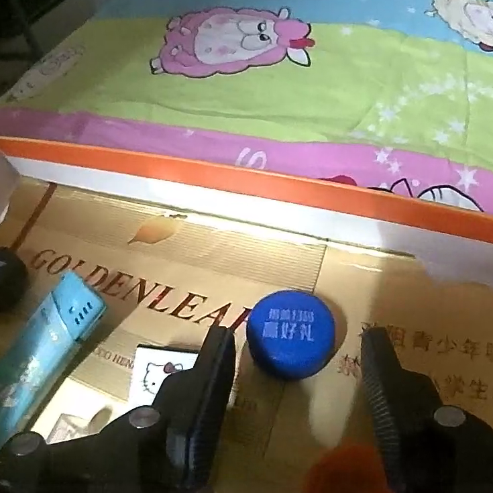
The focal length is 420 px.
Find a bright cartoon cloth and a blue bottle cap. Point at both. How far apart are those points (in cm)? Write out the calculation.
Bright cartoon cloth: pixel (422, 87), depth ≈ 22.5 cm
Blue bottle cap: pixel (288, 326), depth ≈ 13.1 cm
Offset across the image ≈ 13.7 cm
Depth offset = 22.5 - 13.1 = 9.4 cm
Total distance = √(offset across the image² + depth offset²) = √(13.7² + 9.4²) = 16.6 cm
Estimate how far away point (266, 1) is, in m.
0.30
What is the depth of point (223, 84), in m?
0.23
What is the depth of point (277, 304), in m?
0.14
